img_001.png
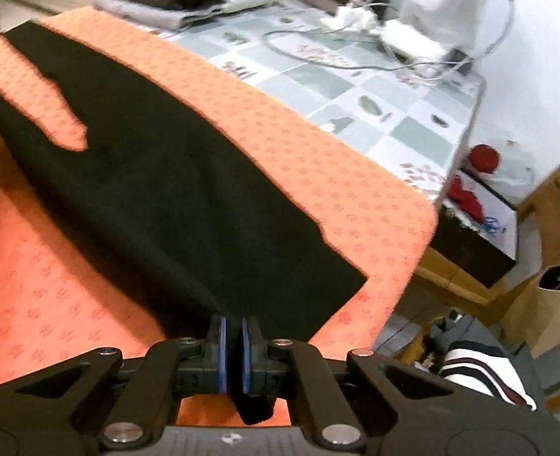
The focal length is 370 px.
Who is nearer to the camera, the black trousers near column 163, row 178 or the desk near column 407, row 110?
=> The black trousers.
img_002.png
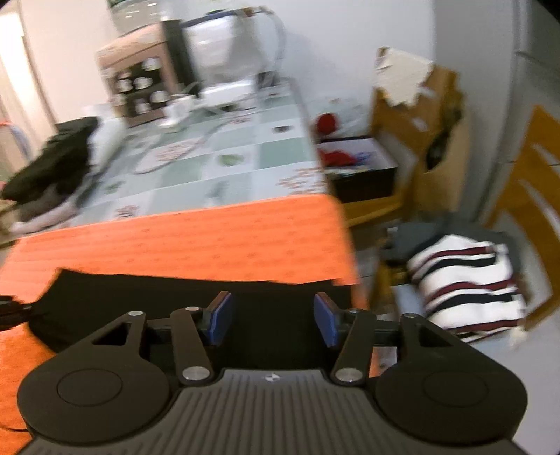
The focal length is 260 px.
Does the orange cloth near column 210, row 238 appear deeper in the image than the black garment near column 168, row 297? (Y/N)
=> Y.
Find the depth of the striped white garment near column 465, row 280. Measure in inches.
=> About 14.3 inches.
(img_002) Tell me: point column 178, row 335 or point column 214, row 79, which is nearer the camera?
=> Point column 178, row 335.
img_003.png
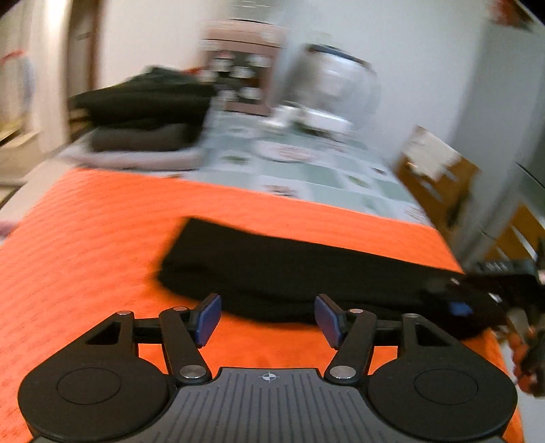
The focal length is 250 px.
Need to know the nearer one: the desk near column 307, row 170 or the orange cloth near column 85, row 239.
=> The orange cloth.
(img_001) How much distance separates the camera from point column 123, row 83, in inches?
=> About 17.2 inches.
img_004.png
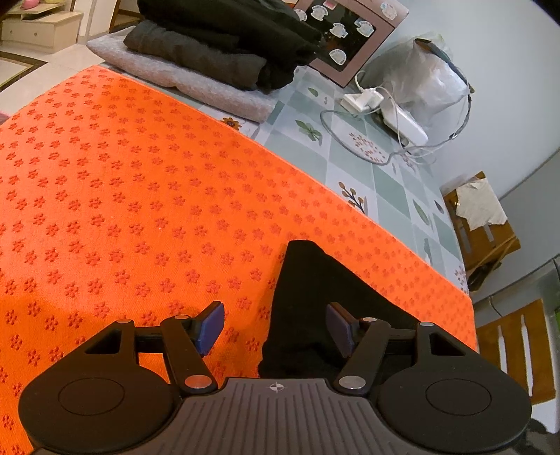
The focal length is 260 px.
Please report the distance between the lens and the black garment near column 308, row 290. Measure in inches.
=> About 8.9 inches.
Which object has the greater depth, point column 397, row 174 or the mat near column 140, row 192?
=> Point column 397, row 174.
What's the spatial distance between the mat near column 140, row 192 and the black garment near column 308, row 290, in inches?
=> About 6.7 inches.
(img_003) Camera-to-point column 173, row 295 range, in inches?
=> About 10.2 inches.
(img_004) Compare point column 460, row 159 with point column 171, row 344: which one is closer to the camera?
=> Point column 171, row 344.
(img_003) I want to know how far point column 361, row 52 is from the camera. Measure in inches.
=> About 34.0 inches.
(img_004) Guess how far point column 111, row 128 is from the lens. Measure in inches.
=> About 8.6 inches.
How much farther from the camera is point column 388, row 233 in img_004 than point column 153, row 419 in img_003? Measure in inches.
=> 12.7 inches.
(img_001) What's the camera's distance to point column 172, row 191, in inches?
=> About 13.1 inches.
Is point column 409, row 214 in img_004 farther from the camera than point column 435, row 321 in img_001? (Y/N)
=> N.
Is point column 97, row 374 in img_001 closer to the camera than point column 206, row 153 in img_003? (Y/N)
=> Y.
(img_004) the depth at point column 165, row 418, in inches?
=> About 1.8 inches.
